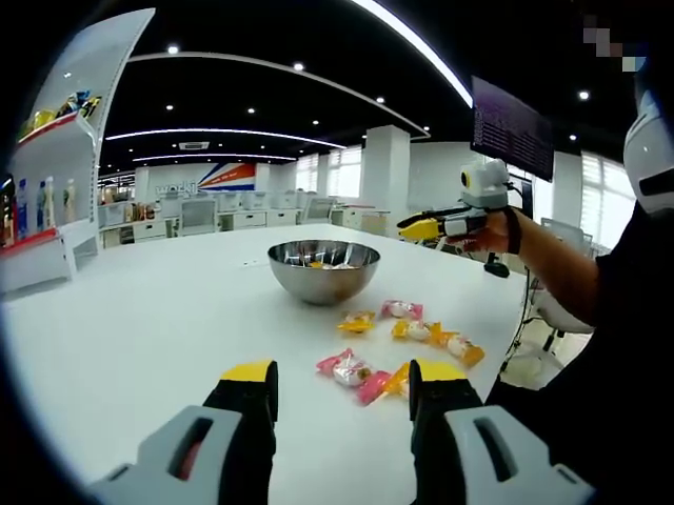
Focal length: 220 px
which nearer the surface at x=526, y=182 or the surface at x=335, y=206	The surface at x=526, y=182.
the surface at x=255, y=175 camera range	6379 mm.
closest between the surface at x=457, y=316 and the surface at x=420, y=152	The surface at x=457, y=316.
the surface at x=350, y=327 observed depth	296 mm.
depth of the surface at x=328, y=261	452 mm.
